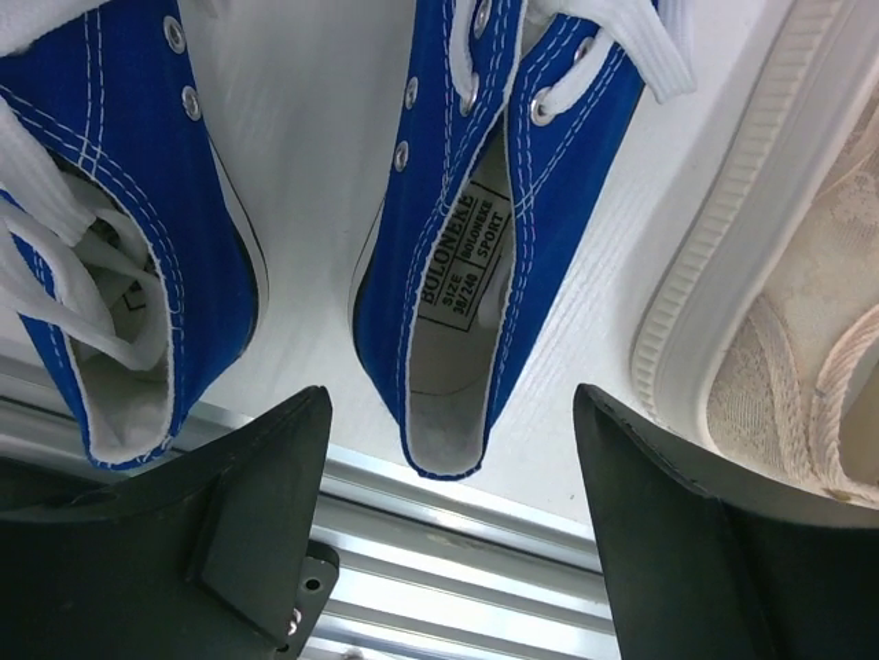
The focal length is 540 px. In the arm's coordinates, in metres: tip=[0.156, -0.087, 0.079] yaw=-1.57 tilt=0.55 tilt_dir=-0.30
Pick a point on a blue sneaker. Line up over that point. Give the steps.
Blue sneaker: at (135, 282)
Going straight down, the gripper lands at: (419, 321)
Gap right in the picture ~ -0.095 m
Gap up in the picture ~ 0.025 m
Picture right, in the arm's axes = (cos(yaw), sin(yaw)) = (cos(-1.57), sin(-1.57)) = (0.001, -1.000)
Picture up, in the arm's axes = (-sin(yaw), cos(yaw)) = (1.000, 0.001)
Move = gap right * picture right + gap up * picture up = -0.095 * (0.001, -1.000) + 0.025 * (1.000, 0.001) = (0.025, 0.095) m
New position = tip + move = (0.156, -0.087) + (0.025, 0.095) = (0.181, 0.008) m
Distance to move = sqrt(0.025**2 + 0.095**2) = 0.098 m
Lined up before moving (within 0.02 m)? 0.098 >= 0.02, so no
